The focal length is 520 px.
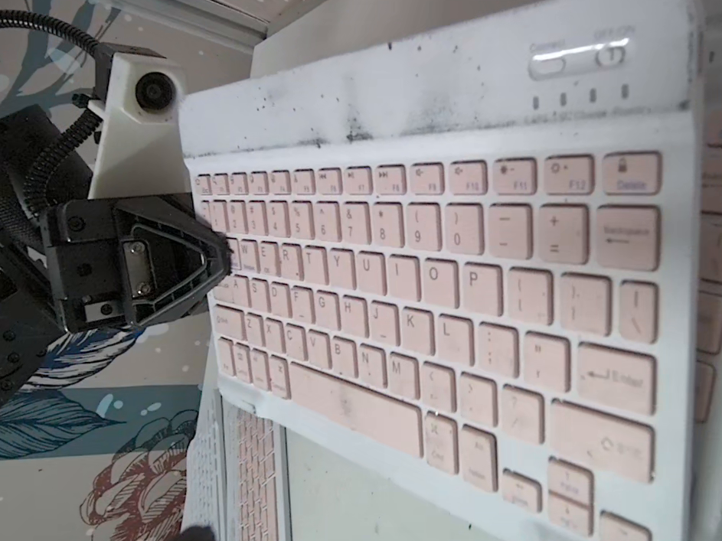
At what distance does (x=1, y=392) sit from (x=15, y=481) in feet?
1.518

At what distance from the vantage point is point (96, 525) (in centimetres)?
78.2

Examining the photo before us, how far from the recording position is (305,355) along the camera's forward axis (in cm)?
22.5

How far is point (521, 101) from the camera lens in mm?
124

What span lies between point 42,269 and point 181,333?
0.419m

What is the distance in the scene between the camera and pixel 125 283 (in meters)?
0.302

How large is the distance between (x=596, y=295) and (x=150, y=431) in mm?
776

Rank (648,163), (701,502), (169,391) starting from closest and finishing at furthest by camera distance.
(648,163), (701,502), (169,391)

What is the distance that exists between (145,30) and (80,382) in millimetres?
416

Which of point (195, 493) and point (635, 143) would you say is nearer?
point (635, 143)

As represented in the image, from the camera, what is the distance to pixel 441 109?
0.486 feet

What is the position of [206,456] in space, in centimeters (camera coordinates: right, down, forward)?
(-16.3, 19.4, 63.7)

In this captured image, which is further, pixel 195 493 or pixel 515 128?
pixel 195 493

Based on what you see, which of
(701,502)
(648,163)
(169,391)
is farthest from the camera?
(169,391)

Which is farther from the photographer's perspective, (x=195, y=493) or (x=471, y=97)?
(x=195, y=493)

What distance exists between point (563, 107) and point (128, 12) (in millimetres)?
695

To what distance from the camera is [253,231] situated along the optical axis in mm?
249

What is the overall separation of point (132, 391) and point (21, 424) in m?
0.114

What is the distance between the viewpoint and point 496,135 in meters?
0.132

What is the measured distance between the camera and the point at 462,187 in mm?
145

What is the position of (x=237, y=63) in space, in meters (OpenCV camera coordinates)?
(-0.154, -0.260, 0.735)

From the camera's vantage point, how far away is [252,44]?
2.358 feet

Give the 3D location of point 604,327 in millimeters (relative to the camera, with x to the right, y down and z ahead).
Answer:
(57, 12, 111)
